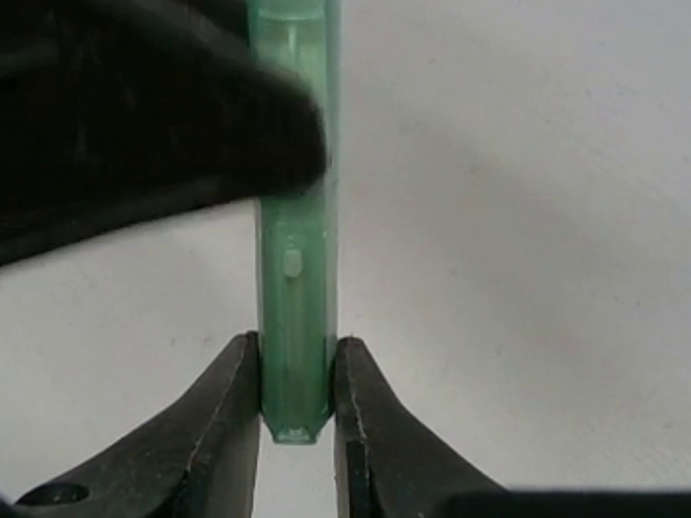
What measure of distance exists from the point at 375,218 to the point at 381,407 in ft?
0.880

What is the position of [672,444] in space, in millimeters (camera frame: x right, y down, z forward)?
(124, 70, 291)

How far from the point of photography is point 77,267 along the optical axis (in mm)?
417

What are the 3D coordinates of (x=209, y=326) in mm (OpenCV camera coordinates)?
(-67, 33, 375)

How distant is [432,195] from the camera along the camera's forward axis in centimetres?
36.7

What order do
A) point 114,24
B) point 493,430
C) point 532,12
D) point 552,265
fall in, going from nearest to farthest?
1. point 114,24
2. point 493,430
3. point 552,265
4. point 532,12

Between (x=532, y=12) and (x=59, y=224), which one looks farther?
(x=532, y=12)

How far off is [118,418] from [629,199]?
0.257 metres

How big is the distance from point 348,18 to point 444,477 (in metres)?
0.382

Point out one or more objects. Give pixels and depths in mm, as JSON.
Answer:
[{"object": "green pen", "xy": [297, 6], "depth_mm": 104}]

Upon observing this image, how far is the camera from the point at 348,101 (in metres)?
0.405

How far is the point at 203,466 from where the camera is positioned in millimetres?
84

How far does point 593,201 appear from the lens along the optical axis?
340 millimetres

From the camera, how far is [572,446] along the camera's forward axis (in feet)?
0.989

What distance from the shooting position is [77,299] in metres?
0.407

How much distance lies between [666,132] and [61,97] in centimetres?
30.8

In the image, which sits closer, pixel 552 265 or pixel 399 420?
pixel 399 420

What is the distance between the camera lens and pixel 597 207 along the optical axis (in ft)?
1.112
